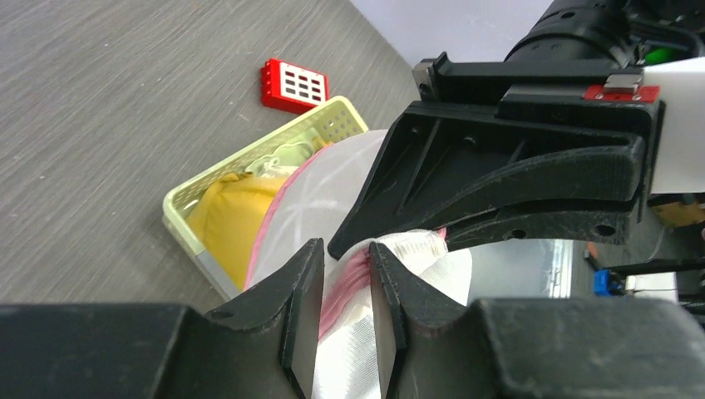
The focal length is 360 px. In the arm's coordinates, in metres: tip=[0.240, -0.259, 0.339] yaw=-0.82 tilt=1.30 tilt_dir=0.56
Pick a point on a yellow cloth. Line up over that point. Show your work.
Yellow cloth: at (226, 216)
Spot straight below the gripper: (328, 251)
Offset right in the picture ≈ 0.020 m (measured parallel to the ground, though from here the point appears left of the landing spot)
Offset up in the picture ≈ 0.098 m
Picture right, in the arm's axes = (cos(yaw), sin(yaw)) = (cos(-0.82), sin(-0.82)) = (0.682, -0.731)
Picture up, in the arm's axes = (-sin(yaw), cos(yaw)) = (0.731, 0.682)
Move = offset right × picture right + offset up × picture up = 0.020 × (0.682, -0.731) + 0.098 × (0.731, 0.682) = (0.085, 0.052) m
New position = tip + move = (0.240, -0.259) + (0.085, 0.052) = (0.325, -0.207) m
Distance to move = √(0.085² + 0.052²) = 0.100 m
Lined up before moving (within 0.02 m)? 0.100 ≥ 0.02, so no
